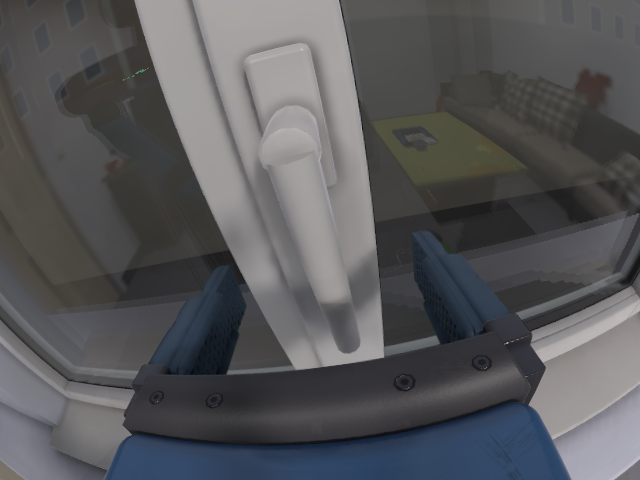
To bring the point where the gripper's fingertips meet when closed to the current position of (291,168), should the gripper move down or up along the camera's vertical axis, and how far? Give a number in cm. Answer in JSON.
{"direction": "up", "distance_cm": 3.9}

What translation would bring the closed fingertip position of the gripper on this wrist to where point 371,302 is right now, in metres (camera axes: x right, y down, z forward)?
(0.035, 0.028, 0.055)

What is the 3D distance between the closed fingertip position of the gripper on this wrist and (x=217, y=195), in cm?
8.1

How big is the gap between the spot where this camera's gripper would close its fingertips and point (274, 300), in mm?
96

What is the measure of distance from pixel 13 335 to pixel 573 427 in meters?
1.046

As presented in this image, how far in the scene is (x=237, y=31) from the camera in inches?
3.90

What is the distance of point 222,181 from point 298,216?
0.293 ft

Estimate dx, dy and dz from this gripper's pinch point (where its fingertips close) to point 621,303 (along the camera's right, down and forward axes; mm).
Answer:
(517, 92, 153)

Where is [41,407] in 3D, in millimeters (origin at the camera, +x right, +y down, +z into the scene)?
(-648, 390, 379)

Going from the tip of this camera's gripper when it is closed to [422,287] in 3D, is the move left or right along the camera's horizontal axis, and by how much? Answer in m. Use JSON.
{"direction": "right", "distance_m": 0.048}

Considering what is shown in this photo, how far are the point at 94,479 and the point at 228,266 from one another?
681mm

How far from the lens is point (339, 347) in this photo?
161mm

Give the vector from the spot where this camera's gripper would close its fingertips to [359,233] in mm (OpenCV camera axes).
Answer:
(21, -21, 16)

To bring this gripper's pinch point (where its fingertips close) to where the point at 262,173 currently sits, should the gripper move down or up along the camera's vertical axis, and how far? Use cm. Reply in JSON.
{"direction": "up", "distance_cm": 5.0}

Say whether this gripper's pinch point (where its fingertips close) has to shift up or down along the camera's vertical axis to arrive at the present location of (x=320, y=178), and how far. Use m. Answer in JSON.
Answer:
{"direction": "up", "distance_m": 0.037}

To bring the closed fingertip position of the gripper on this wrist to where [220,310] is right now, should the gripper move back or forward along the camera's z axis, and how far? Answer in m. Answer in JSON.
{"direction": "back", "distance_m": 0.027}

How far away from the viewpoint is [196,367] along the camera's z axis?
0.096 metres

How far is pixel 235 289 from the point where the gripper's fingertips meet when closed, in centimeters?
4.8

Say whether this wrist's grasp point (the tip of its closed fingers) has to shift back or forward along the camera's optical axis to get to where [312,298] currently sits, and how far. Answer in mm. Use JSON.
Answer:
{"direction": "forward", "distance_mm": 49}

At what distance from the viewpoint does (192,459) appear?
0.141ft
